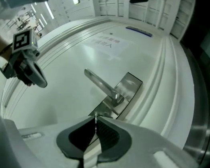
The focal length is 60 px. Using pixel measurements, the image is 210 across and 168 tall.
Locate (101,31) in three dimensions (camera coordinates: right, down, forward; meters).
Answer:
(-0.018, -0.480, 0.461)

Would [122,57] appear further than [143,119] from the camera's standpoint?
Yes

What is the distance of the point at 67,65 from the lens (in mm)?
280

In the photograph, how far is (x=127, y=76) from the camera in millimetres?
230

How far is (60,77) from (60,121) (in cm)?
19.9

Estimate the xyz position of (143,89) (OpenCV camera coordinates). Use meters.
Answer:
(0.135, 0.019, 0.201)

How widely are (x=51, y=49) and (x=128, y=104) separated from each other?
774 mm

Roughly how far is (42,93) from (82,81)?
9.17 inches

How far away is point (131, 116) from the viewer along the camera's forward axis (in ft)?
0.496

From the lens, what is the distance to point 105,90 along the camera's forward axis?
14.5cm

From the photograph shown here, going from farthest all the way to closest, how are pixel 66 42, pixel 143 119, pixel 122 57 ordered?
pixel 66 42 > pixel 122 57 > pixel 143 119

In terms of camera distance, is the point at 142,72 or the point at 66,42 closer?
the point at 142,72

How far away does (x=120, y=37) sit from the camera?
0.386 meters

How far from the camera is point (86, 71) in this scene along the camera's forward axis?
16.5 centimetres

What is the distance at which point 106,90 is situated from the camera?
145mm

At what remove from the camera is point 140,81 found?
0.217 m

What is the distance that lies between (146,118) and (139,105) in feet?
0.146

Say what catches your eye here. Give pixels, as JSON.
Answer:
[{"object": "key", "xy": [95, 118]}]
